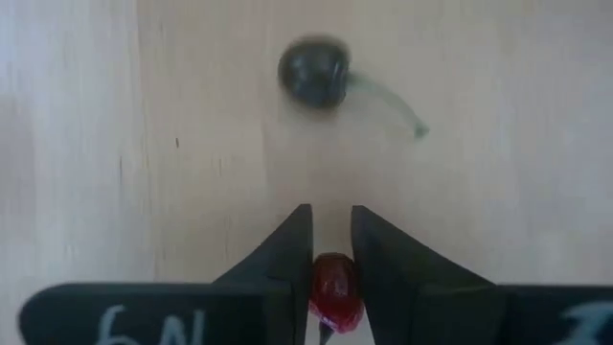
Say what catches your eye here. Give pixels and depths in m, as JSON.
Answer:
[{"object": "red berry", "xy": [333, 287], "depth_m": 0.092}]

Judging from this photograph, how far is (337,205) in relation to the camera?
0.384ft

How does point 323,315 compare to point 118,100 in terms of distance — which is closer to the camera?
point 323,315

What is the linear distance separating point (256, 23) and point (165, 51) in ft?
0.128

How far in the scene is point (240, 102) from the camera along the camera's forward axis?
0.400 feet

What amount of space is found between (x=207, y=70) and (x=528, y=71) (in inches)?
4.82

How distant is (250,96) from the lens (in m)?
0.122

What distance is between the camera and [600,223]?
0.109 meters

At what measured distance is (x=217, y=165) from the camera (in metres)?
0.121

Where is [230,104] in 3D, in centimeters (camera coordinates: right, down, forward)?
(-2.9, -2.6, 12.2)

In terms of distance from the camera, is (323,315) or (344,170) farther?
(344,170)

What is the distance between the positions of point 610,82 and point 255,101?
0.131m

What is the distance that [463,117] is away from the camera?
0.115m

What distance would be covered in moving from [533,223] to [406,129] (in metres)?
0.057

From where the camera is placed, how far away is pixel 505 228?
0.367ft

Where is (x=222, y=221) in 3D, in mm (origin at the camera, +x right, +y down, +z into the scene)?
(-32, 19, 120)

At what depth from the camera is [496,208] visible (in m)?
0.113
